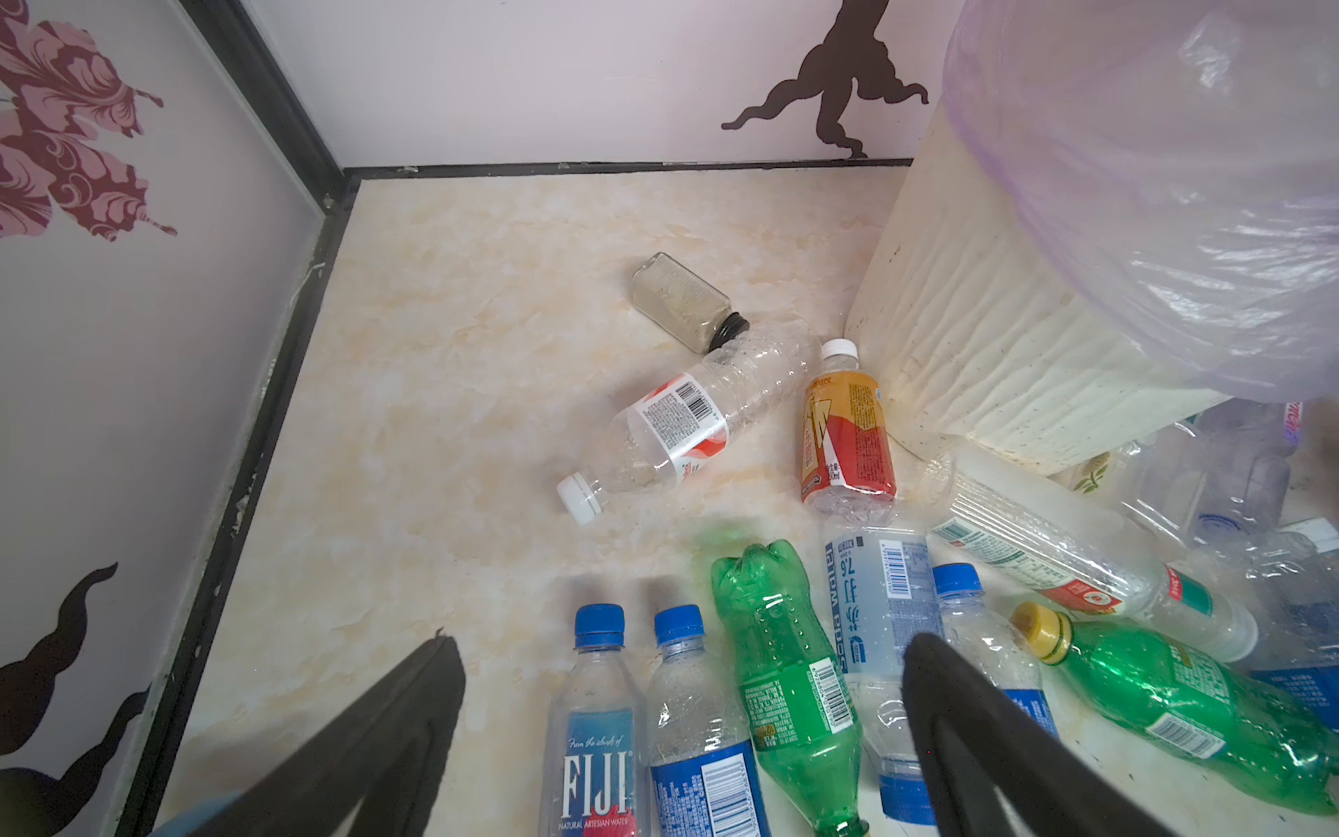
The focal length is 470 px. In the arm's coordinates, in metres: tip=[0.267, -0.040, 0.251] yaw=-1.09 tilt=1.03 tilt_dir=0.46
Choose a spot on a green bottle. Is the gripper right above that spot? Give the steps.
Green bottle: at (792, 687)
Spot straight below the gripper: (663, 696)
Gap right in the picture ≈ 0.068 m
Gap up in the picture ≈ 0.004 m
Picture right, in the arm's axes = (cos(yaw), sin(yaw)) = (cos(-1.09), sin(-1.09)) = (0.462, -0.887)
Picture up, in the arm's axes = (-sin(yaw), cos(yaw)) = (0.887, 0.462)
Move = gap right × picture right + gap up × picture up = 0.068 × (0.462, -0.887) + 0.004 × (0.887, 0.462) = (0.035, -0.058) m
Target = tip + move = (0.267, -0.040) + (0.035, -0.058) = (0.302, -0.098) m
Length of the move = √(0.035² + (-0.058)²) = 0.068 m
Lined up (within 0.02 m)? 0.068 ≥ 0.02, so no
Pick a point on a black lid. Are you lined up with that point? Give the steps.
Black lid: at (732, 326)
Spot straight below the gripper: (663, 696)
Gap right in the picture ≈ 0.055 m
Gap up in the picture ≈ 0.250 m
Picture right, in the arm's axes = (cos(yaw), sin(yaw)) = (cos(-1.09), sin(-1.09)) = (0.462, -0.887)
Picture up, in the arm's axes = (-sin(yaw), cos(yaw)) = (0.887, 0.462)
Move = gap right × picture right + gap up × picture up = 0.055 × (0.462, -0.887) + 0.250 × (0.887, 0.462) = (0.247, 0.067) m
Target = tip + move = (0.267, -0.040) + (0.247, 0.067) = (0.514, 0.027) m
Length of the move = √(0.247² + 0.067²) = 0.256 m
Lined up (within 0.02 m)? 0.256 ≥ 0.02, so no
